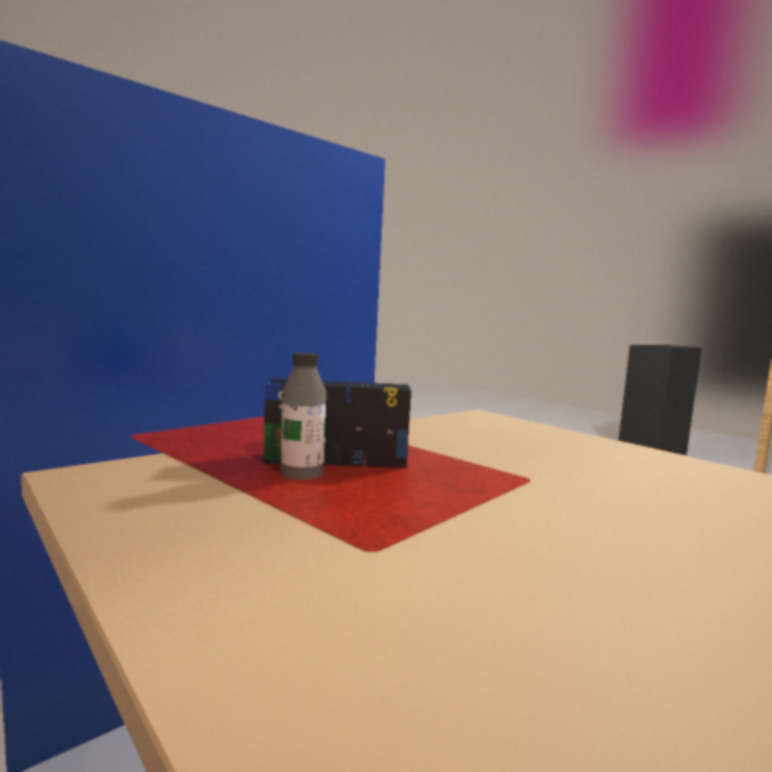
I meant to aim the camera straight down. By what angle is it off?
82°.

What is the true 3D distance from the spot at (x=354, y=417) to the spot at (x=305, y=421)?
8 centimetres.

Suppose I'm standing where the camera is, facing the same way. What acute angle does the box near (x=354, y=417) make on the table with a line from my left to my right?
2°.

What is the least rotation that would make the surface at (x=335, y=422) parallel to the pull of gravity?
0°.

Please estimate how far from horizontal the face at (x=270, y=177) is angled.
90°.

